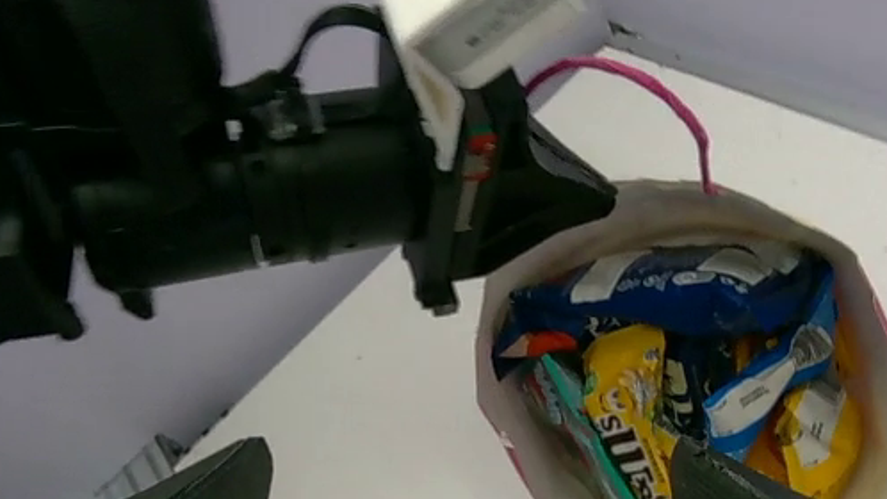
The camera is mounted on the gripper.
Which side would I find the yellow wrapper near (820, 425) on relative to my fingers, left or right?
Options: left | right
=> right
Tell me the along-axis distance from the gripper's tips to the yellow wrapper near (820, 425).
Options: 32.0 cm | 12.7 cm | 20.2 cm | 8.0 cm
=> 12.7 cm
